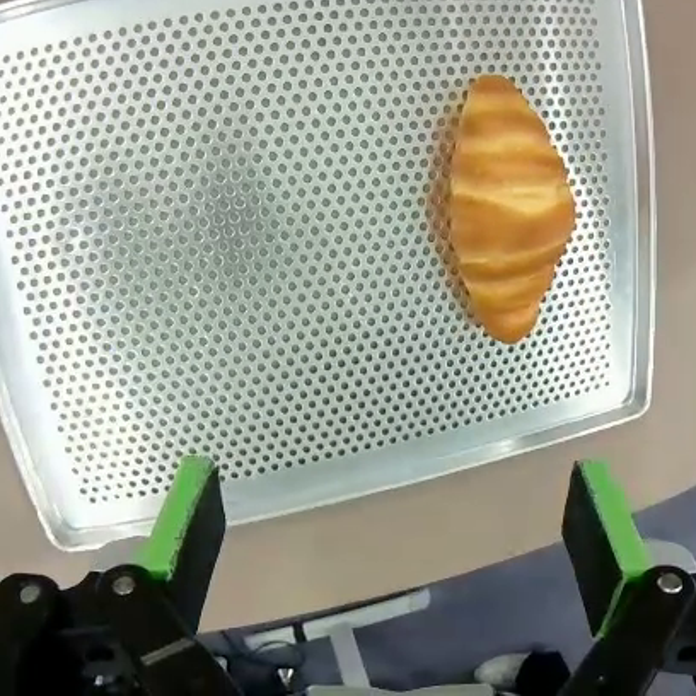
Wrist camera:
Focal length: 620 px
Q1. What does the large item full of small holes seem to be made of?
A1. Silvery metal

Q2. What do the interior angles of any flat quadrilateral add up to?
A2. They add up to 360 degrees.

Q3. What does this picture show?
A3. A golden croissant lies on the right side of a perforated metal tray, with a gripper's black and green fingers at the bottom of the view.

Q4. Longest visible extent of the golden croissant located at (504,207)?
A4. 14.1 cm

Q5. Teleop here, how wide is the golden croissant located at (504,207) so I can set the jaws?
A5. 6.7 cm

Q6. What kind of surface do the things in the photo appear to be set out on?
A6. A beige tabletop

